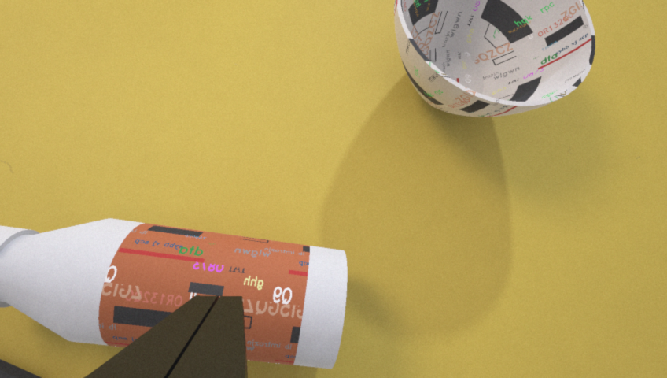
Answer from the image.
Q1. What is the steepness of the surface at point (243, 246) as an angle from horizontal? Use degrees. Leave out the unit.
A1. 50

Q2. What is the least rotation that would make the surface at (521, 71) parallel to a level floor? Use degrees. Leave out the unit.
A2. 59

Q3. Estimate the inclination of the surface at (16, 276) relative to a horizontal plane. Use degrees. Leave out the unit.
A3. 23

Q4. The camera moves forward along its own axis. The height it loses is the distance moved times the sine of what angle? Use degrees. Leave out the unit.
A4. 71

